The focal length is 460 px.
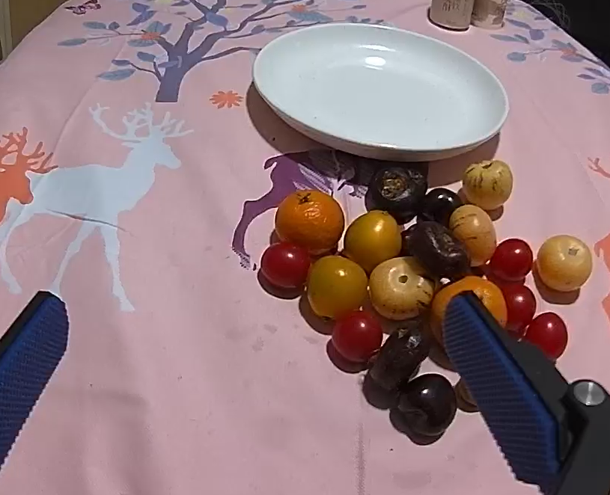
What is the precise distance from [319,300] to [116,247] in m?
0.145

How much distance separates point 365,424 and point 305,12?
1.878 feet

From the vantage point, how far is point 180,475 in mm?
206

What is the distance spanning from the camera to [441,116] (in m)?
0.430

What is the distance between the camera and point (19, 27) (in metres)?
1.217

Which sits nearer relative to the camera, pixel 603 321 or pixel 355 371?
pixel 355 371

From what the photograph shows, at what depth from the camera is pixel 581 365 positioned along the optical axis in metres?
0.258

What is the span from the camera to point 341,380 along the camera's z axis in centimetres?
25.3

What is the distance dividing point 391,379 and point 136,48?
1.614ft

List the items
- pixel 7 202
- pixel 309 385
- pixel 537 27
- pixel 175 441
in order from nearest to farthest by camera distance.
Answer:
pixel 175 441
pixel 309 385
pixel 7 202
pixel 537 27

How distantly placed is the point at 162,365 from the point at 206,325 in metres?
0.037

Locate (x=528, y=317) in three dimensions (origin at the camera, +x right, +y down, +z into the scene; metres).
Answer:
(0.140, 0.048, 0.264)

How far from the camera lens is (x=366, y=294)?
276 mm

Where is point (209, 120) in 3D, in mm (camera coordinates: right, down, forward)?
(-88, -117, 410)

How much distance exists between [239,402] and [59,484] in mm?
107

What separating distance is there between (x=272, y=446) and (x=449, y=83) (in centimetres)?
41.6

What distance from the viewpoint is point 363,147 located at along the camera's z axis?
13.52 inches

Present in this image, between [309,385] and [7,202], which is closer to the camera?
[309,385]

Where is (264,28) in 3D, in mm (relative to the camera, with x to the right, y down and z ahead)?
(-51, -294, 567)

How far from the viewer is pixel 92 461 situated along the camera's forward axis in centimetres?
20.2

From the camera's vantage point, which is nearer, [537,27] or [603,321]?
[603,321]

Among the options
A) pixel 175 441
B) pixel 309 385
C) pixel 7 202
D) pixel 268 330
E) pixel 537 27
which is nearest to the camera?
pixel 175 441

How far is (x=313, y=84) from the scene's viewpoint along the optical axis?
0.454m
